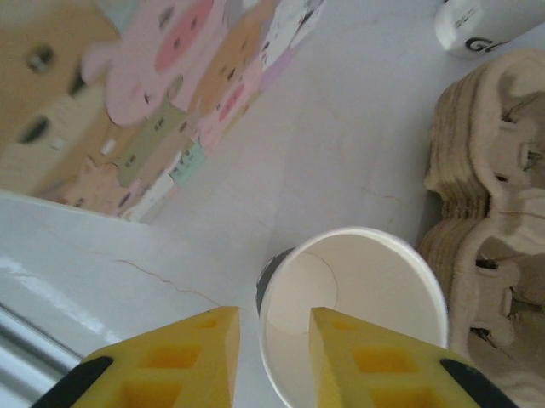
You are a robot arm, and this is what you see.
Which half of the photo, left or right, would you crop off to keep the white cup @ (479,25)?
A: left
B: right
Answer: A: left
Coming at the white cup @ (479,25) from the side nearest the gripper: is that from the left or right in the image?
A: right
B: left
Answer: B: left
